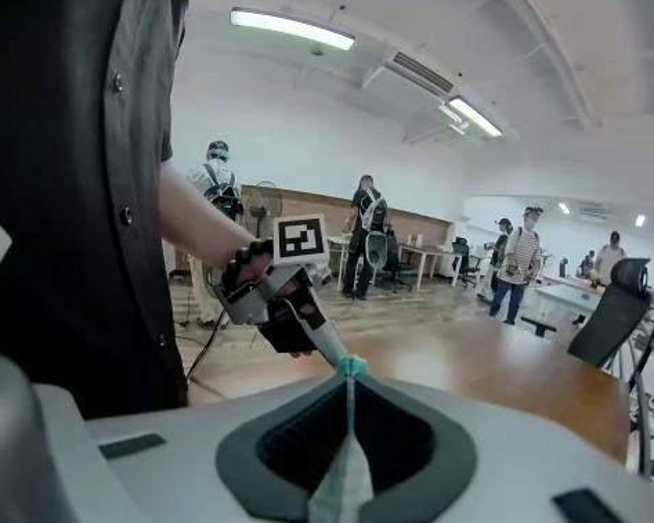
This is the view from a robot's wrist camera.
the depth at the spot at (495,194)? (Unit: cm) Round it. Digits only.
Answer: 344
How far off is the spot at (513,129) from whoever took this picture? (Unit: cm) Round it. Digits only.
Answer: 256
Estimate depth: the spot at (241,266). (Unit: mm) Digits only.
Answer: 253
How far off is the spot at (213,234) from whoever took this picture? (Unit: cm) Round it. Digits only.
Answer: 26
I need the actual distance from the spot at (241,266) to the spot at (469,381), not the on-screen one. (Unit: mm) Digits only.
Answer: 482
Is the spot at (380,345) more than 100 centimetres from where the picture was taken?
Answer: no
